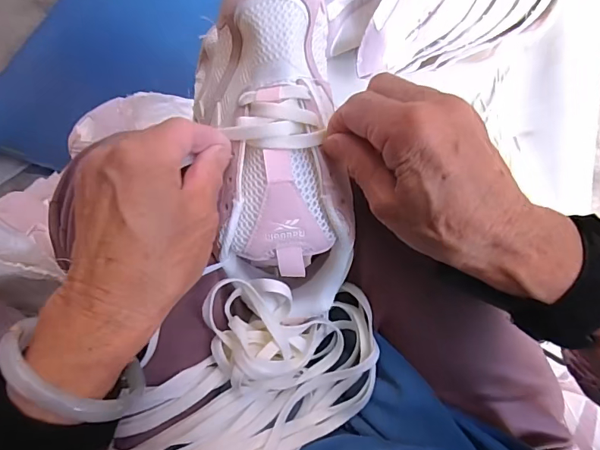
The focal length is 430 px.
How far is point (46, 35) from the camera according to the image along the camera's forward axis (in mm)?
588

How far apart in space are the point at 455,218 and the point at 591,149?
684mm

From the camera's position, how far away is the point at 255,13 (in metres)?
0.251

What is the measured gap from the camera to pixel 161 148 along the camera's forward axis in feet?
0.668

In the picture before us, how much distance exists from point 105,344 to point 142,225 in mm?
52

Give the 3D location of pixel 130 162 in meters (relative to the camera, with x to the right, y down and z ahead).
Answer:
(-0.076, -0.028, 0.190)

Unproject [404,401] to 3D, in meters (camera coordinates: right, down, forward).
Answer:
(0.072, 0.122, 0.302)

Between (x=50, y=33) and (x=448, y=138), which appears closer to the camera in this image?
(x=448, y=138)

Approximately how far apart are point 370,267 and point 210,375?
0.130 meters

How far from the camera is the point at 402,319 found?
304 mm

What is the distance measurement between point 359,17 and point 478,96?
0.913ft

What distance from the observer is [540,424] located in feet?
1.046

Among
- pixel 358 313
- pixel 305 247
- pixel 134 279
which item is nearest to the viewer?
pixel 134 279

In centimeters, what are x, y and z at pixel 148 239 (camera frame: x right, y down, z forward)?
(-6.8, 0.6, 18.9)

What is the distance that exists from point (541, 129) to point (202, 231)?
69.4 centimetres

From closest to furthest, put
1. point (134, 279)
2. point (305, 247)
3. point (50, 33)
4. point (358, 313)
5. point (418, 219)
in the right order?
point (134, 279) → point (418, 219) → point (305, 247) → point (358, 313) → point (50, 33)

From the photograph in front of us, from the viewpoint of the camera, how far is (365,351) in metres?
0.304

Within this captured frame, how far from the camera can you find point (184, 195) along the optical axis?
20.9cm

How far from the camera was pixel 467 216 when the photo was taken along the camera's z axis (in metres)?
0.198

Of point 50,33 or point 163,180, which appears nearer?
point 163,180

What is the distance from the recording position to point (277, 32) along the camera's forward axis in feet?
0.817

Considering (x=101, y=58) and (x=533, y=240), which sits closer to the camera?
(x=533, y=240)

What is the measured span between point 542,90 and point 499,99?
6.6cm
